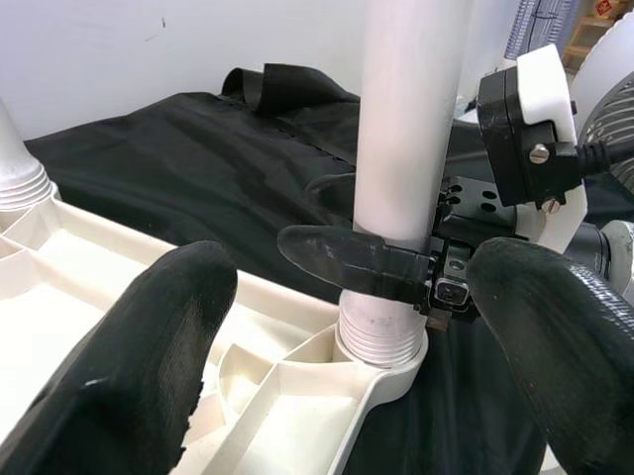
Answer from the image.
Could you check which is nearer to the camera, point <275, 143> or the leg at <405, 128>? leg at <405, 128>
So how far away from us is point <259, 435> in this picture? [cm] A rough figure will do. 22
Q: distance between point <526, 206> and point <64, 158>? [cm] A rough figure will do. 48
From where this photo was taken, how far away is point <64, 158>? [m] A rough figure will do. 0.45
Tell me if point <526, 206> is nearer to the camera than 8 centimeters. no
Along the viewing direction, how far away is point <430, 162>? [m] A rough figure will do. 0.17
